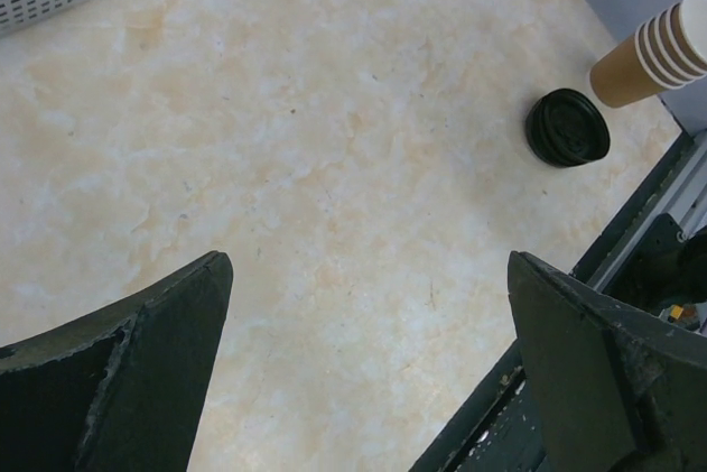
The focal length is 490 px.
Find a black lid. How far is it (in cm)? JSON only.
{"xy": [566, 127], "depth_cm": 56.5}
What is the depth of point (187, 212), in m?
0.406
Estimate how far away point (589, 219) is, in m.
0.579
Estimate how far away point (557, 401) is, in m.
0.111
